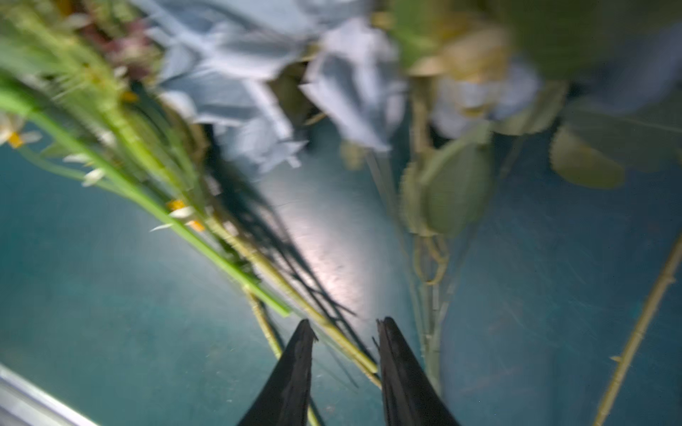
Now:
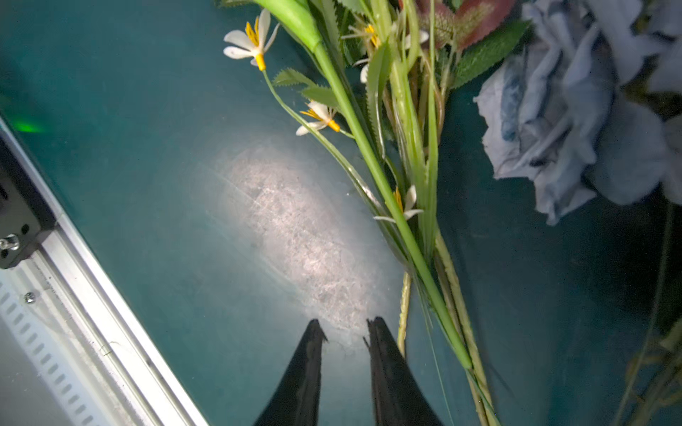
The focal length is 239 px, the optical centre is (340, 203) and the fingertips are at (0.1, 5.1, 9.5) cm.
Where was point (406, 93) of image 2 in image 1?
[129, 119]
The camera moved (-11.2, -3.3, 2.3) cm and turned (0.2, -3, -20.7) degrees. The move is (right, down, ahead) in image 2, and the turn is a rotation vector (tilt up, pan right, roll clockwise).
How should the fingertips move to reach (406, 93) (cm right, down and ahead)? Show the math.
Match in image 1: (129, 119)
Lens distortion: small
With the camera's turn undone = (129, 119) rotated by (-0.2, 3, 20.7) degrees = (191, 59)
Disparity in x = 191 − 406 = -215 px
Pixels from centre = 191 − 340 = -149 px
Depth = (focal length × move right − pixels from centre × move ahead) ÷ disparity = (239 × (-11.2) − (-149) × 2.3) ÷ (-215) = (-2676.8 − (-342.7)) ÷ (-215) = -2334.1 ÷ (-215) = 10.9 cm
Right of the camera ≈ 3.0 cm
Down from the camera ≈ -4.7 cm
Offset = (right, down, depth) − fingertips = (3.0, -4.7, 10.9) − (0.1, 5.1, 9.5) = (2.9, -9.8, 1.4) cm
If I closed now, would that point be between the fingertips? no
